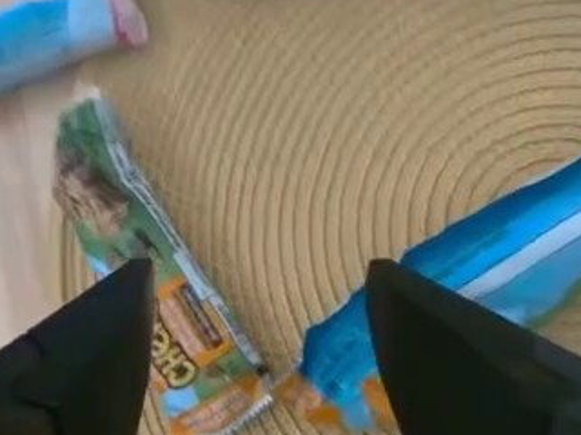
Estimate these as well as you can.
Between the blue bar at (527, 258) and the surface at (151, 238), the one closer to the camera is the blue bar at (527, 258).
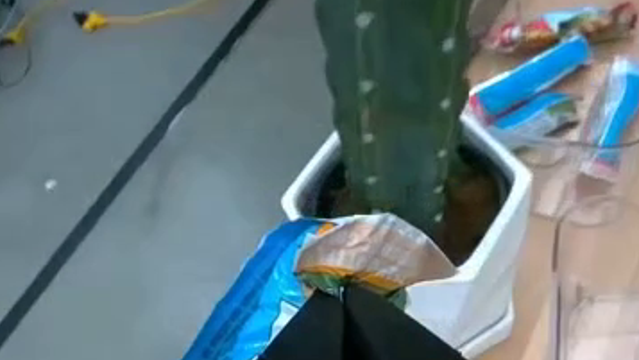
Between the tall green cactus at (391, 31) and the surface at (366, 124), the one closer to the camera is the tall green cactus at (391, 31).
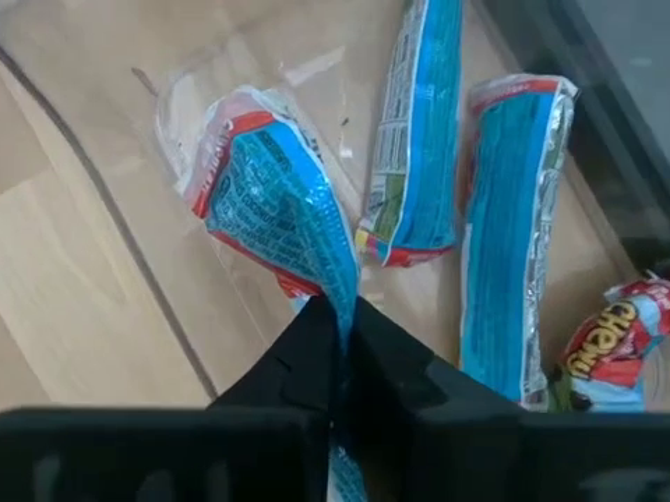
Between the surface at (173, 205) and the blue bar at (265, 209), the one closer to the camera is the blue bar at (265, 209).
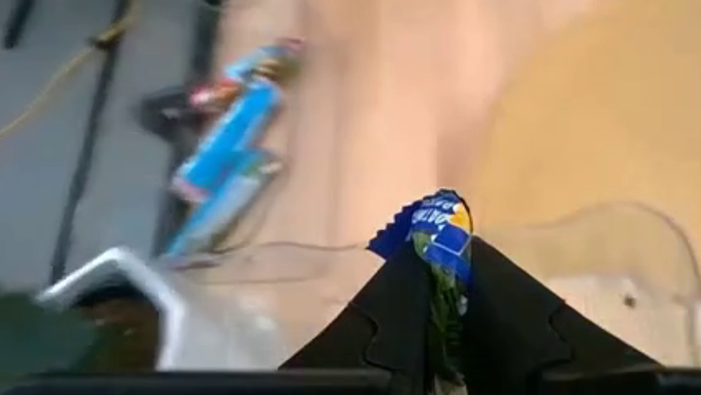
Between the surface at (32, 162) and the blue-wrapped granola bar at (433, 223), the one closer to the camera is the blue-wrapped granola bar at (433, 223).
